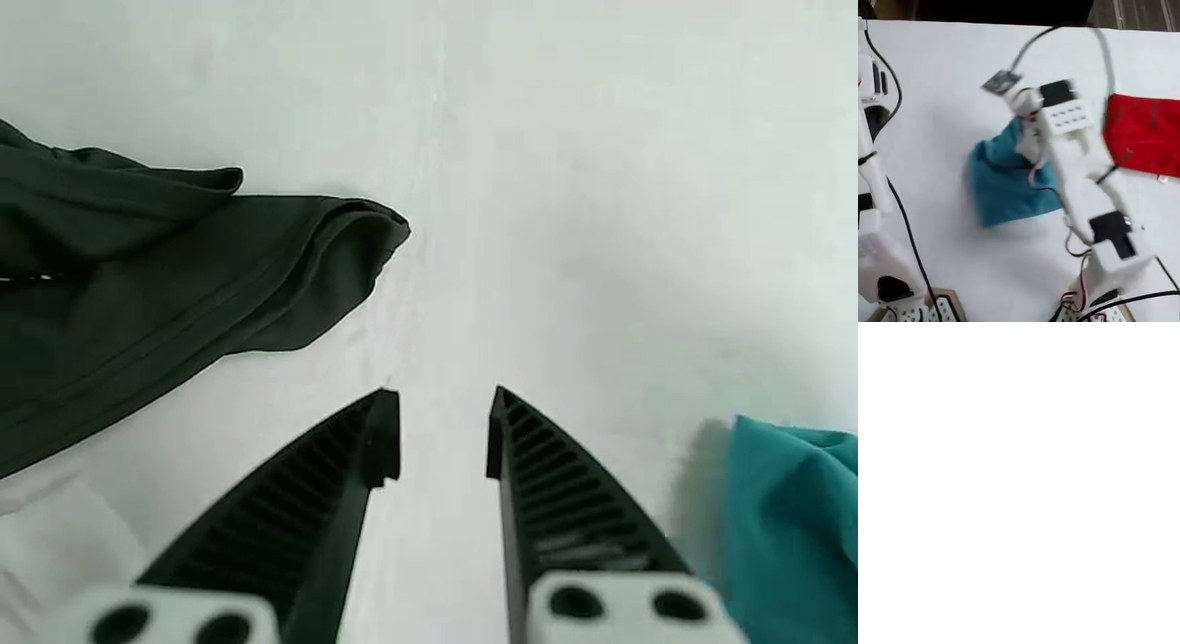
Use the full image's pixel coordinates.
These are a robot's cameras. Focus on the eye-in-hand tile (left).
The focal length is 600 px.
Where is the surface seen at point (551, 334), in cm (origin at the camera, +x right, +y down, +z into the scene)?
(5.7, 0.5, 27.8)

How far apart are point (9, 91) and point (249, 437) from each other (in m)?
0.203

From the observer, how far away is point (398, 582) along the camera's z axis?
27.8 cm

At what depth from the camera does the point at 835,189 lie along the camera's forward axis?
0.275m

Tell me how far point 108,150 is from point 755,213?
11.87 inches

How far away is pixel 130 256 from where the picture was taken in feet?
0.848

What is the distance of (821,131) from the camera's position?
0.276 metres

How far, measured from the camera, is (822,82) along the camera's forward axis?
276 millimetres

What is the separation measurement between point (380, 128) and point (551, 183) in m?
0.084

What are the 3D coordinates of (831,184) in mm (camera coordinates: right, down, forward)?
(183, -63, 275)

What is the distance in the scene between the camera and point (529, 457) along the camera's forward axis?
0.350ft

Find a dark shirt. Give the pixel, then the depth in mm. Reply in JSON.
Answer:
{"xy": [163, 282], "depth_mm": 260}

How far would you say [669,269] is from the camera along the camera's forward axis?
10.90 inches

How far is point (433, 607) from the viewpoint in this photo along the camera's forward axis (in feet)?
0.909

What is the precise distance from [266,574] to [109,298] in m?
0.207
